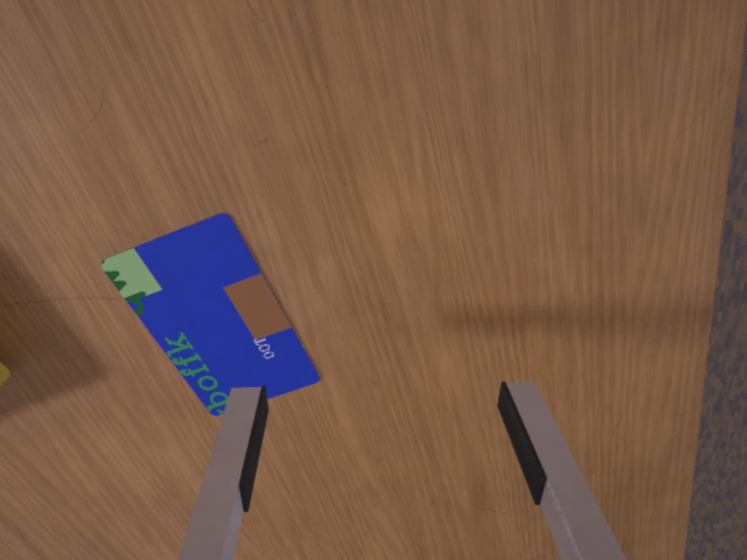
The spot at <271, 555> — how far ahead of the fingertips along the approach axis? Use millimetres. Approx. 48 mm
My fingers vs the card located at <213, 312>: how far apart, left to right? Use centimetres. Left by 7 cm
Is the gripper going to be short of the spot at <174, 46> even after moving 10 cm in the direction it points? No
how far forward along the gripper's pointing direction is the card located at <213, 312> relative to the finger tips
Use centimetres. Approx. 5 cm
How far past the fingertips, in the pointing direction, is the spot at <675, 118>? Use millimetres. Approx. 49 mm
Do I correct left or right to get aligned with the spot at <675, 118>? Right
